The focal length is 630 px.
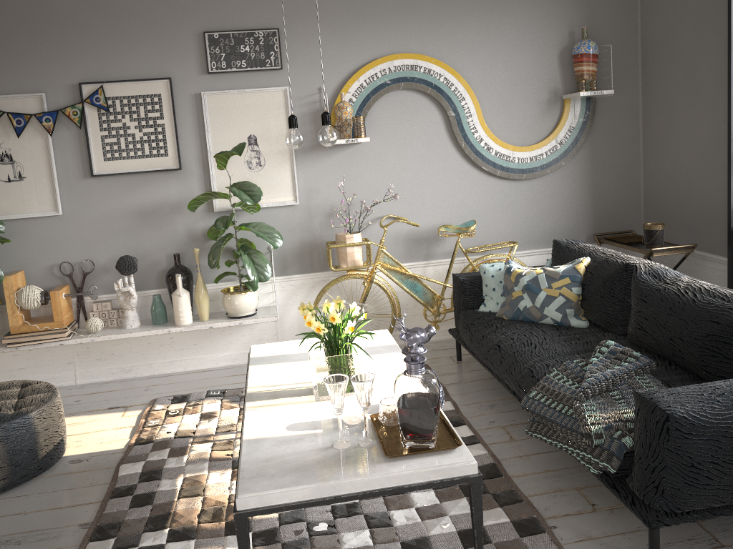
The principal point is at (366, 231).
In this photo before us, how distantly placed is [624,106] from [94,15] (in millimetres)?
3740

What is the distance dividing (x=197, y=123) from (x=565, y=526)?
3.22 metres

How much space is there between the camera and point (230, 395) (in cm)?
386

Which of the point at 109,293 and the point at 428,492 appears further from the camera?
the point at 109,293

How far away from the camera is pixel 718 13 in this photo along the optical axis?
12.6ft

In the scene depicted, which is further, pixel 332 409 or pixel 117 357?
pixel 117 357

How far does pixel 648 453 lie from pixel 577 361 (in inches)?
29.7

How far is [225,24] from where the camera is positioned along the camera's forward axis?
13.8 ft

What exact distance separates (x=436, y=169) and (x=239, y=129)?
4.61ft

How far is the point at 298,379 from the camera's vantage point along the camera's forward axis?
2671mm

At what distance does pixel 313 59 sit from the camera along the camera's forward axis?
4.31 m

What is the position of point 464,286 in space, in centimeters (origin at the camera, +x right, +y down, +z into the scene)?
(62, 35, 400)

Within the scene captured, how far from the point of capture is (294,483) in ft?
6.02

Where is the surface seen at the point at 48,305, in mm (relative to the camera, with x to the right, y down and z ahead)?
(-2124, 497, 4228)

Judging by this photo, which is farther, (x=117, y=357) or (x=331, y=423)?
(x=117, y=357)

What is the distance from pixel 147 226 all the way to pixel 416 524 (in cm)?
275

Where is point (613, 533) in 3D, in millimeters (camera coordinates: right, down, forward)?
(897, 1102, 2304)

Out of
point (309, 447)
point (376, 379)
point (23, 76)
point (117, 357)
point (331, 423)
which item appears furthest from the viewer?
point (117, 357)

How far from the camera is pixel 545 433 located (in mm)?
2540

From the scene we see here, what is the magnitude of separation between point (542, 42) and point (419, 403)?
3.40 m

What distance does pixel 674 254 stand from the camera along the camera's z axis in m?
4.04

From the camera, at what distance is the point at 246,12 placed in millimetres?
4208

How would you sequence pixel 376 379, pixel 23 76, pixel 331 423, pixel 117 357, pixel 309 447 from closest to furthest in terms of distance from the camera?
pixel 309 447 → pixel 331 423 → pixel 376 379 → pixel 23 76 → pixel 117 357
